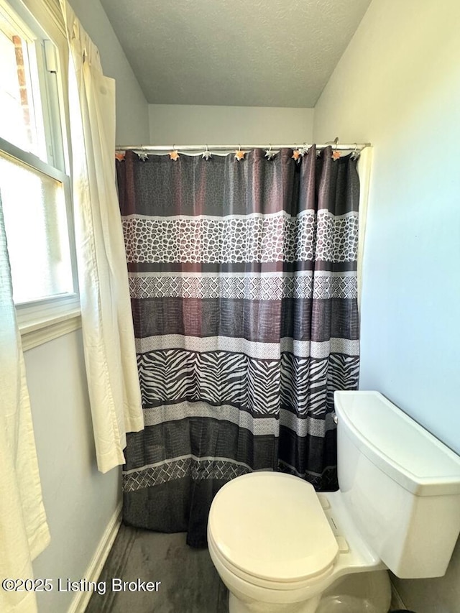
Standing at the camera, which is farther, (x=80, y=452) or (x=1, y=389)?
(x=80, y=452)

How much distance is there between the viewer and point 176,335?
137 centimetres

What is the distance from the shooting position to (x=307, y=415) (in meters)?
1.34

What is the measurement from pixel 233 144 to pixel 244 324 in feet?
4.95

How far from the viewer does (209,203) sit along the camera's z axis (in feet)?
4.25

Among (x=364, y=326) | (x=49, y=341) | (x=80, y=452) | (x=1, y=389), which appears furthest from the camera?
(x=364, y=326)

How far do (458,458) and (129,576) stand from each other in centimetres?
141

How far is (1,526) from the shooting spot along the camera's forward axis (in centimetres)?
50

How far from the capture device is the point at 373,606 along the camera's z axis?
0.95m

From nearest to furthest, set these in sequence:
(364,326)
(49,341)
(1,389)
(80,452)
(1,389)
(49,341)
(80,452)
(364,326)

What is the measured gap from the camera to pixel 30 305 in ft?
2.68

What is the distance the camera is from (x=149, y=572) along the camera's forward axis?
1197 mm

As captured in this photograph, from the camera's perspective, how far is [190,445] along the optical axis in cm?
144

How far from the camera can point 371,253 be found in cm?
119

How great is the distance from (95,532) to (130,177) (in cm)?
163

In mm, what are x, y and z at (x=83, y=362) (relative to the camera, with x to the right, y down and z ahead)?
(-584, 223, 1052)

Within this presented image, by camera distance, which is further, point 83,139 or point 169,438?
point 169,438

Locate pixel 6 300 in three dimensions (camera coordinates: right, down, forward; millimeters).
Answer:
(-461, -13, 545)

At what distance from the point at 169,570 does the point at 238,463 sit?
0.53 metres

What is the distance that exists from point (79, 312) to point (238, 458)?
43.2 inches

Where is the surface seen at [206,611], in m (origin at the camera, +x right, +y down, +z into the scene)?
(-0.09, 1.23, 1.06)

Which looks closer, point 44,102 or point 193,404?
point 44,102

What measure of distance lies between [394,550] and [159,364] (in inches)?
43.4
